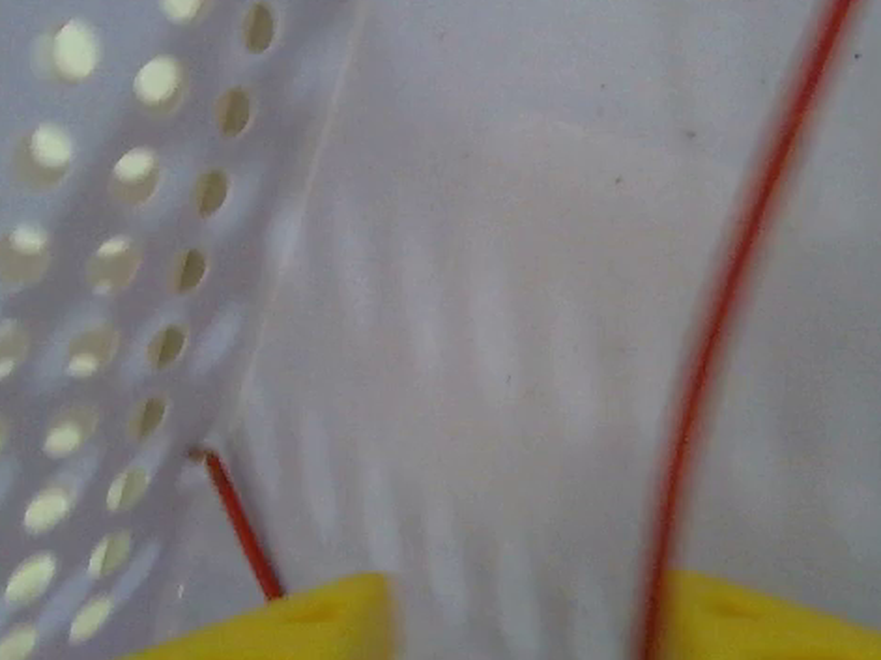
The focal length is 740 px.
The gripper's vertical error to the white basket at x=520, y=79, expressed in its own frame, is 0.056 metres up.
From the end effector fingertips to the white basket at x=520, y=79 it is 0.085 metres.
